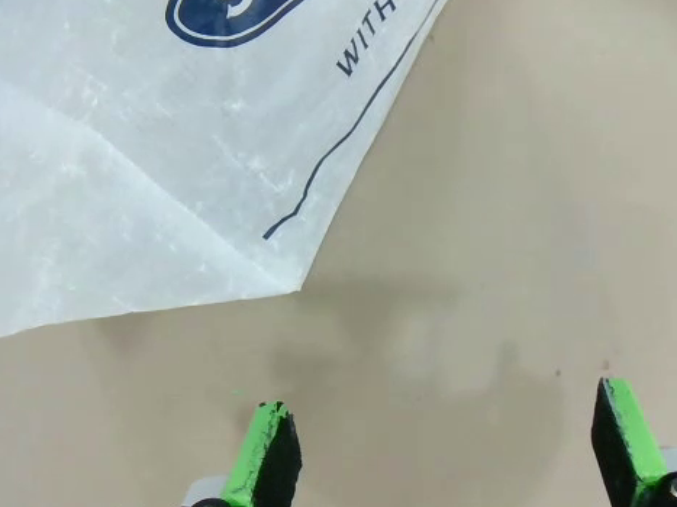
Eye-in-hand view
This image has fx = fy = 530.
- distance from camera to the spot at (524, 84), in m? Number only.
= 0.266
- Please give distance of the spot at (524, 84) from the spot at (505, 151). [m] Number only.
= 0.042
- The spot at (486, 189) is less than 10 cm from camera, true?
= no
